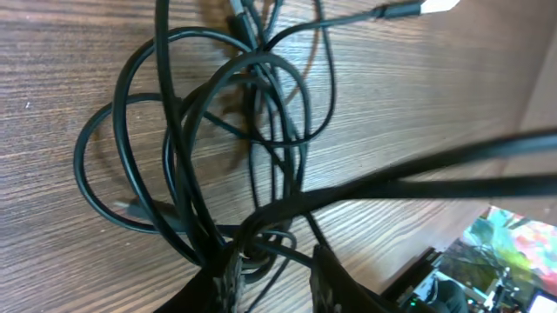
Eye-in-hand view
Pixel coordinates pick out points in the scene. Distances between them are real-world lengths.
measured distance the spot at (31,220) to the spot at (38,118) ... 4.2 cm
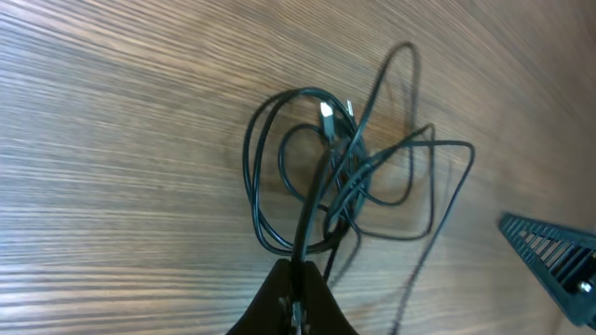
measured distance the spot at (528,192) to the spot at (478,234) ... 13.8 cm
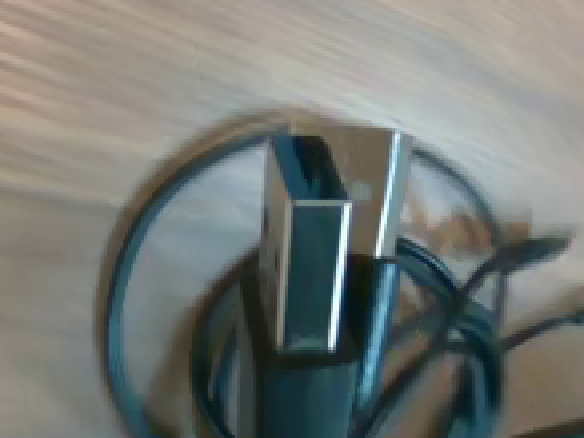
measured distance the spot at (273,84) to the spot at (70,68) ... 5.0 cm
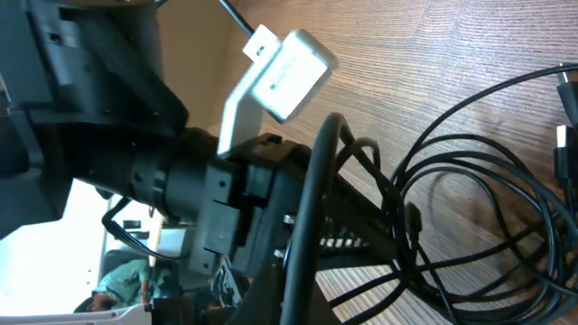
measured distance the spot at (195,155) to the spot at (466,286) ... 20.5 cm
